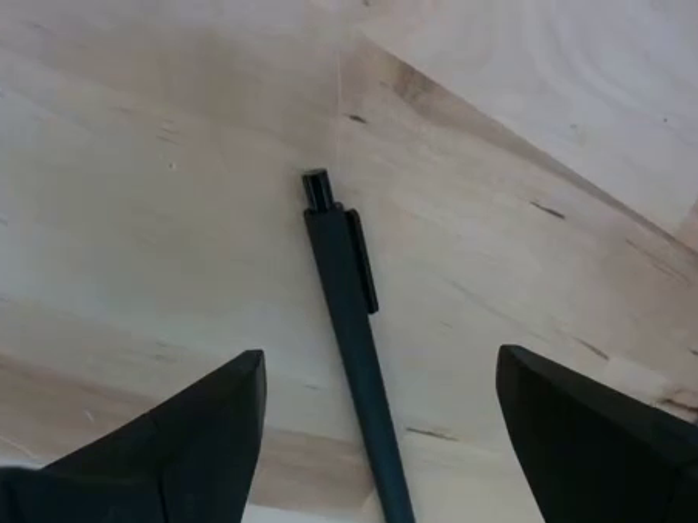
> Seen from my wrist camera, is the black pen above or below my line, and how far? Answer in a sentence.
Go 1.0 in up.
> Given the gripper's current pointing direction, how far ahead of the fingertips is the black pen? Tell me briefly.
1.0 in from the fingertips.
